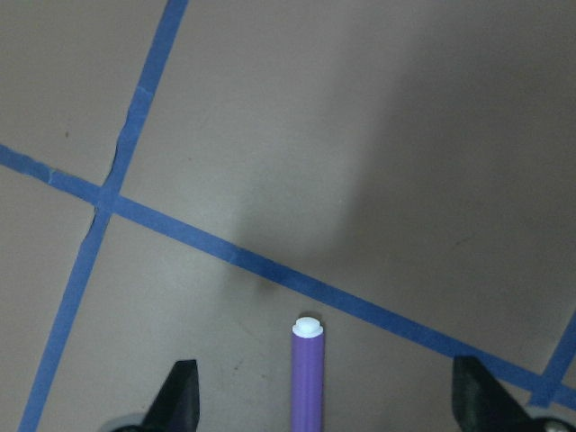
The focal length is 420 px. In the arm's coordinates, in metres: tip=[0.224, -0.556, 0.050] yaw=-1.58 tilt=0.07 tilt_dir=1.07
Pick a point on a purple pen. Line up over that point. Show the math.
Purple pen: at (307, 330)
Going straight down, the gripper lands at: (322, 326)
Gap right in the image ≈ -0.008 m
Gap up in the image ≈ -0.001 m
Image right, in the arm's axes = (cos(yaw), sin(yaw)) = (cos(-1.58), sin(-1.58)) = (-0.009, -1.000)
Image up, in the arm's axes = (-sin(yaw), cos(yaw)) = (1.000, -0.009)
Move = gap right · image right + gap up · image up = -0.008 · (-0.009, -1.000) + (-0.001) · (1.000, -0.009) = (-0.001, 0.008) m
Goal = tip + move = (0.224, -0.556) + (-0.001, 0.008) = (0.223, -0.548) m
Distance to move = √((-0.001)² + 0.008²) = 0.008 m
Lined up before moving (within 0.02 m)? 0.008 < 0.02, so yes
